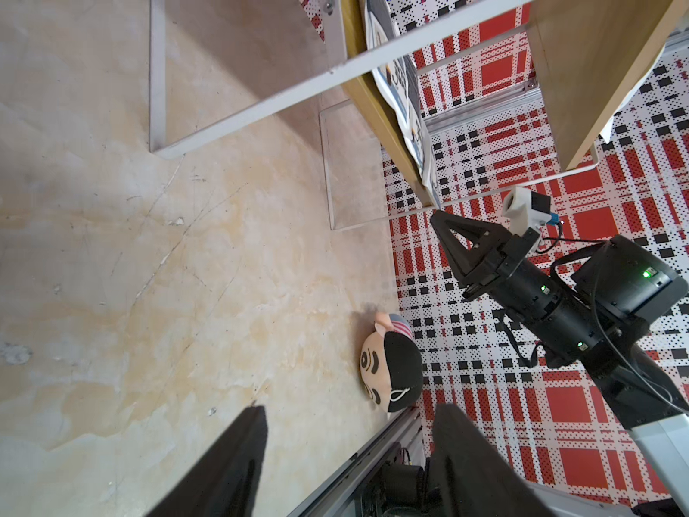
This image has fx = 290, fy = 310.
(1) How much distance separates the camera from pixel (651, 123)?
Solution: around 65.2 centimetres
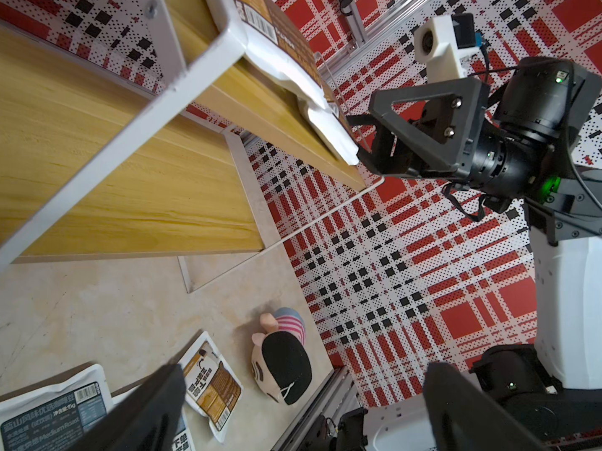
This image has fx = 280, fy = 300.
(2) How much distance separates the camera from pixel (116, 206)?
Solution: around 25.3 centimetres
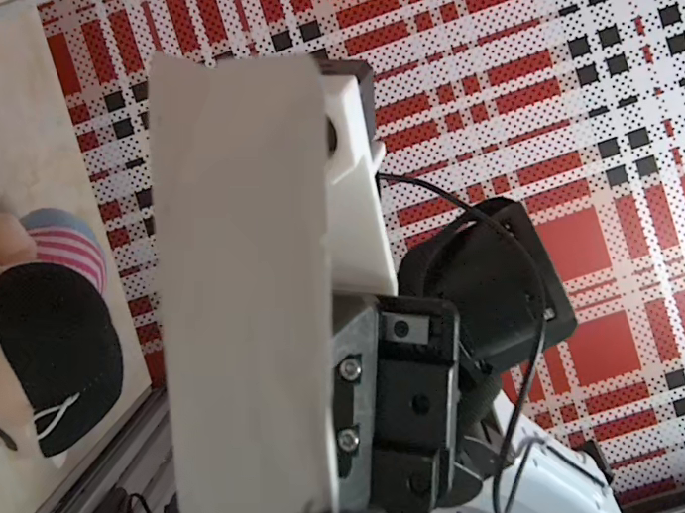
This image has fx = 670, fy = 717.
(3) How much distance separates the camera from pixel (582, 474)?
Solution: around 49.3 centimetres
